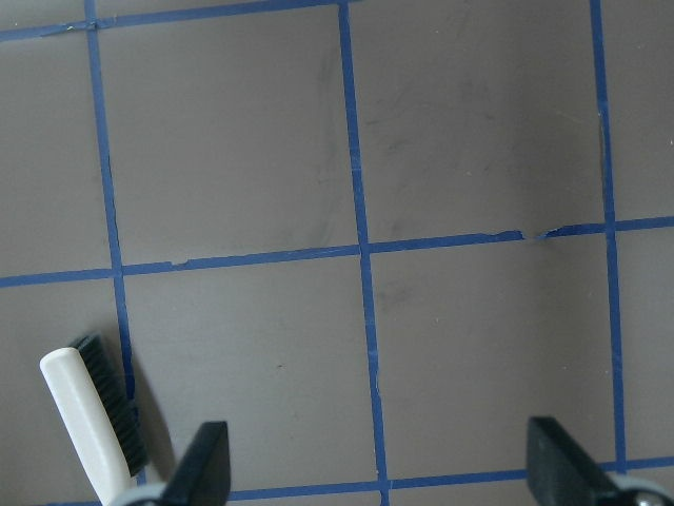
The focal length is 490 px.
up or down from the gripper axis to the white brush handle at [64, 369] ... down
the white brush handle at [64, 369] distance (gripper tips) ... 15 in
